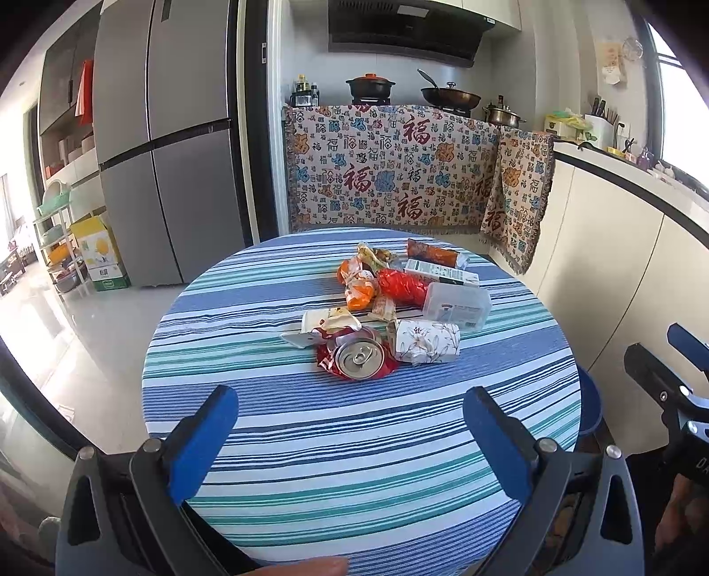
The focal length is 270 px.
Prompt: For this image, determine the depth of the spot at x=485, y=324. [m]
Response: Approximately 0.368 m.

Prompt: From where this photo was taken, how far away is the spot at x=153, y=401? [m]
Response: I'd estimate 0.242 m.

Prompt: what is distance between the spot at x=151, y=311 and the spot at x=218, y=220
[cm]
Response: Looks like 62.5 cm.

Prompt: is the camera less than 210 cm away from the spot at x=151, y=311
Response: yes

